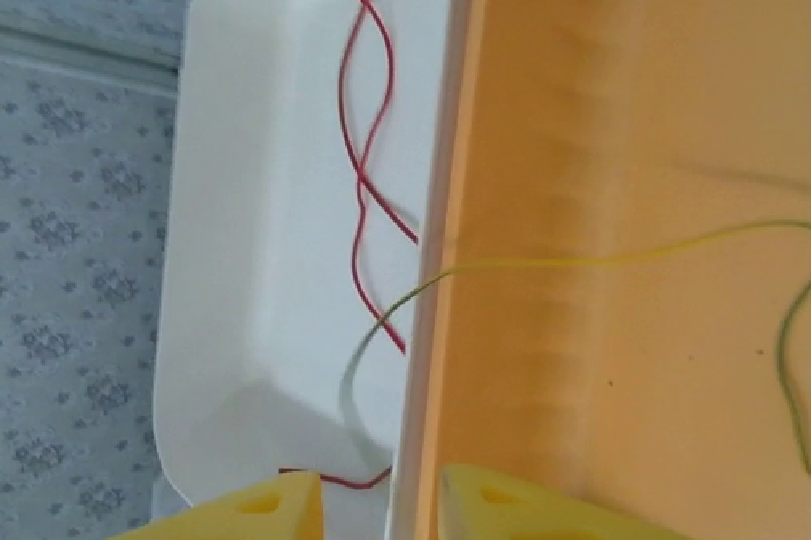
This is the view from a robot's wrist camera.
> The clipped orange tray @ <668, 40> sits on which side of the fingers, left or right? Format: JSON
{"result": "right"}
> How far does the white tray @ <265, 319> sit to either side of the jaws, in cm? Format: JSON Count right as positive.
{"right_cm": -8}
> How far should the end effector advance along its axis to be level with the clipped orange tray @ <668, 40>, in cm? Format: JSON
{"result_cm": 18}
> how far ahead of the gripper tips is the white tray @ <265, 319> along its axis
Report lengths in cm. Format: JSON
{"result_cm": 34}
